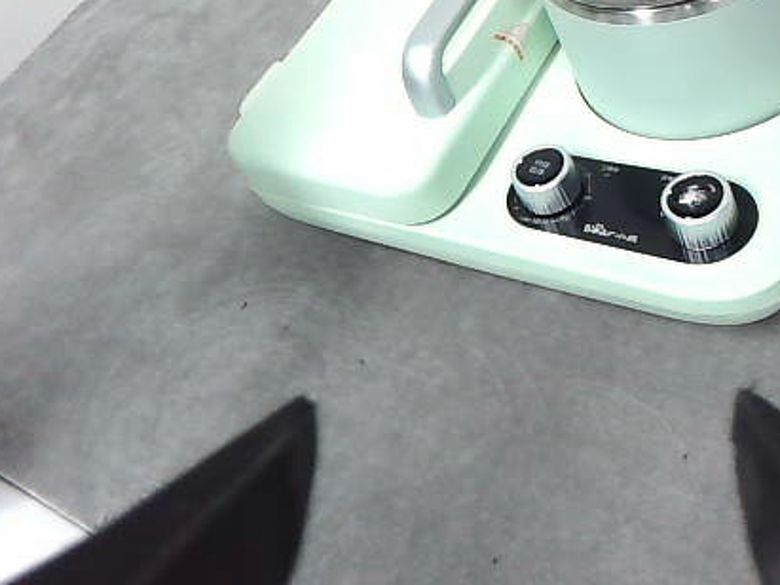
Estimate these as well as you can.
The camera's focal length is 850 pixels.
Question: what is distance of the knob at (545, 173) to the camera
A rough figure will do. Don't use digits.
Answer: forty-four centimetres

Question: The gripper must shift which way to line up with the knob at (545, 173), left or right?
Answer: right

